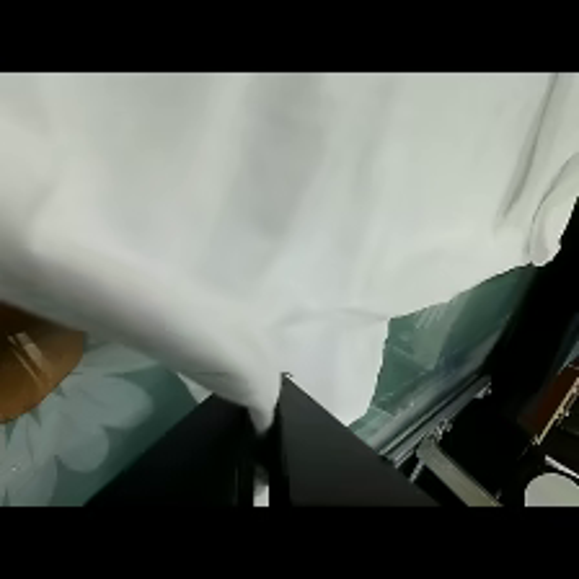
which is nearer, point x=55, y=355 or point x=520, y=414

Point x=55, y=355, it seems.

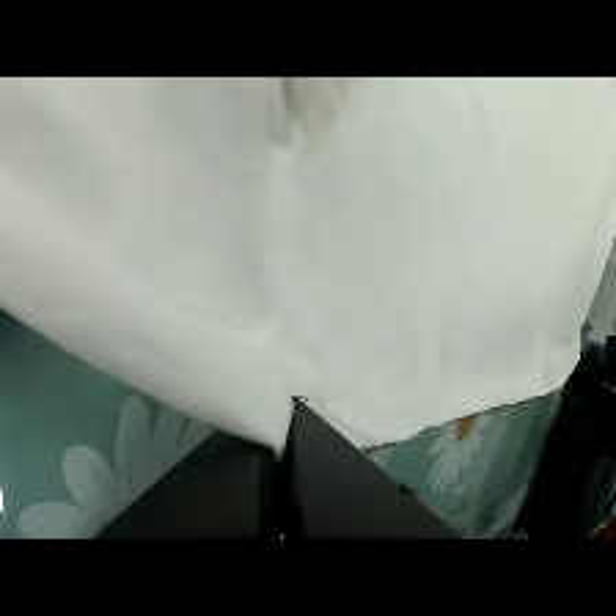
which is nearer, point x=26, y=389 or point x=116, y=430

Point x=26, y=389, it seems.

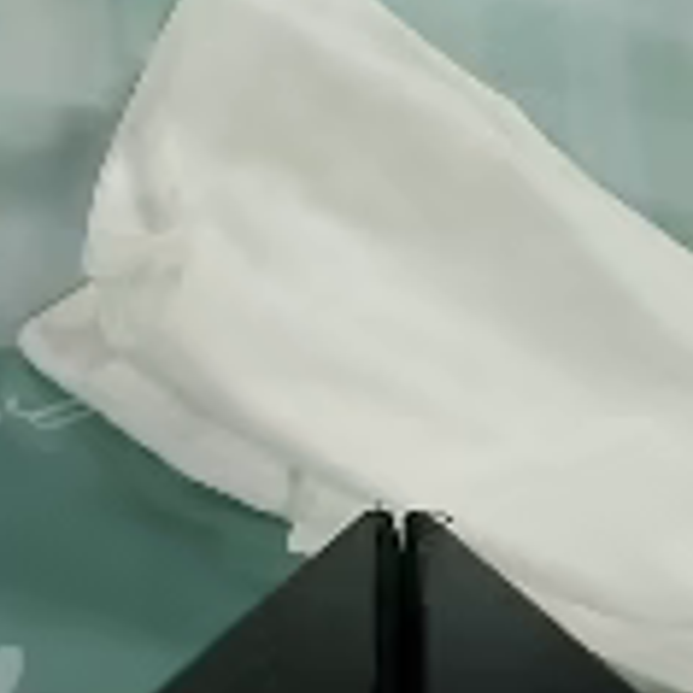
which is nearer, point x=14, y=290 or point x=402, y=102

Point x=14, y=290, it seems.

